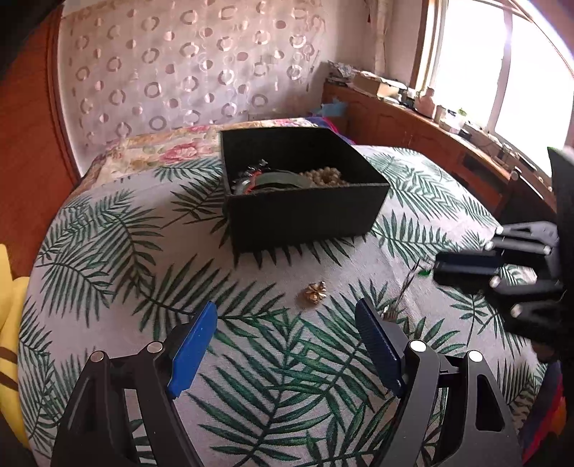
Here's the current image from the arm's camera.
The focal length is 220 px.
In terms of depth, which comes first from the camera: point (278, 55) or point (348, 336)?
point (348, 336)
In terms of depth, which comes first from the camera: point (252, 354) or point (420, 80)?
point (252, 354)
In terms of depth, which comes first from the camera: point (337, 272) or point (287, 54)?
point (337, 272)
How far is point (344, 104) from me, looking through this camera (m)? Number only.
1.57
